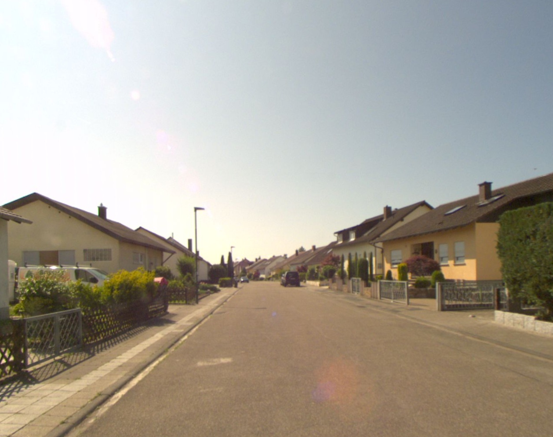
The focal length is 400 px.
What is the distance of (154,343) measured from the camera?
943cm

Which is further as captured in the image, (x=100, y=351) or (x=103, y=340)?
(x=103, y=340)

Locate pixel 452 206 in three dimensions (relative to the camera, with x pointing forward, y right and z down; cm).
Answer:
(3143, 1311, -65)

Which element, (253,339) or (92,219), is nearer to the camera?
(253,339)

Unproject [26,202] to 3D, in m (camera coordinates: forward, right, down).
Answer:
(23.65, -15.18, -0.92)

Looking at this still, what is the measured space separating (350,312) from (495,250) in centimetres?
632

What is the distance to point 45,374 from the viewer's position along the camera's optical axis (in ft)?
20.5

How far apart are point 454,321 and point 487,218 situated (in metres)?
13.0

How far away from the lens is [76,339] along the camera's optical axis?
25.0 ft

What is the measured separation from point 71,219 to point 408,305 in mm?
19883

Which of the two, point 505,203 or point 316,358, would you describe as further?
point 505,203

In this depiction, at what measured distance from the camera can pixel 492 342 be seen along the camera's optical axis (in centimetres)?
889

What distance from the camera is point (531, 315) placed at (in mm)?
11246

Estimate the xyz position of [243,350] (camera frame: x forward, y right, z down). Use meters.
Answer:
(8.21, -0.73, 2.83)

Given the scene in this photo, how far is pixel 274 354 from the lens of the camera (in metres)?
7.83

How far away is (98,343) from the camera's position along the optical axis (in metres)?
8.55

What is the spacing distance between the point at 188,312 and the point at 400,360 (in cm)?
1179

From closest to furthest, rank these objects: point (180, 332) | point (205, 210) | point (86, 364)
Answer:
1. point (86, 364)
2. point (180, 332)
3. point (205, 210)

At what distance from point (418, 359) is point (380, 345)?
1.46m

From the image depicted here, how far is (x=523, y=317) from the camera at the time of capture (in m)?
11.2

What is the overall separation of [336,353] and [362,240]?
3855 centimetres

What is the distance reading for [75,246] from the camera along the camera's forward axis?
2384 centimetres

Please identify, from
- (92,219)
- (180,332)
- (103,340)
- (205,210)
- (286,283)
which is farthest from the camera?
(286,283)
